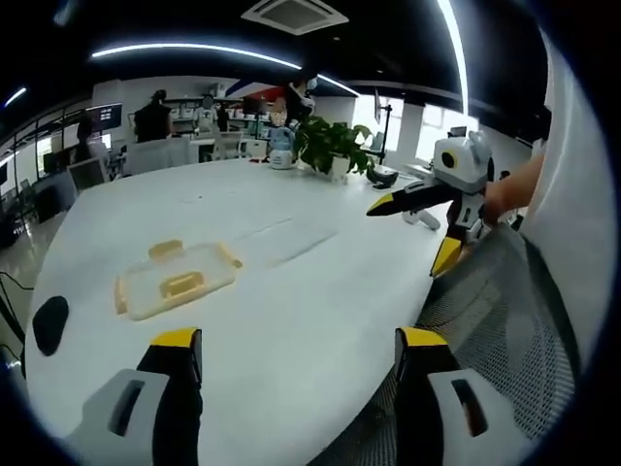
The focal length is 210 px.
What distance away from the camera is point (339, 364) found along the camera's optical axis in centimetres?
18.3

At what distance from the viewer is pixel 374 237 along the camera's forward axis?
45.5 centimetres

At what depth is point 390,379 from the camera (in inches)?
6.53

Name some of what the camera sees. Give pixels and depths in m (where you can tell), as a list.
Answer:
- white table (292, 282): 0.293 m
- clear plastic food container (175, 280)
- potted plant (330, 146): 0.779 m

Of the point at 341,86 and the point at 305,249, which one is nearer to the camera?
the point at 305,249

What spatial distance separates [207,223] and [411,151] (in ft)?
19.25

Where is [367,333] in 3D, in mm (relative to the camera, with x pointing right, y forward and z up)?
(74, 223, -120)

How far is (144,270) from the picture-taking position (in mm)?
248

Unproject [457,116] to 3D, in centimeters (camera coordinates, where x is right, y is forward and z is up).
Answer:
(405.2, 368.8, 319.1)

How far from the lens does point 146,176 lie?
745mm

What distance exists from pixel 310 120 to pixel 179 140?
941 mm

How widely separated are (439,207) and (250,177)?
0.86m

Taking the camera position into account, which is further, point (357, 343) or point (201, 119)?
point (201, 119)

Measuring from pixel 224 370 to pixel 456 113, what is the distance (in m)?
6.41

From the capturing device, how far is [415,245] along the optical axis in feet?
1.48

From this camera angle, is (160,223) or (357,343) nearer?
(357,343)

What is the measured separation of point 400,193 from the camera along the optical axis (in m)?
0.28

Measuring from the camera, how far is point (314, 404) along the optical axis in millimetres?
141
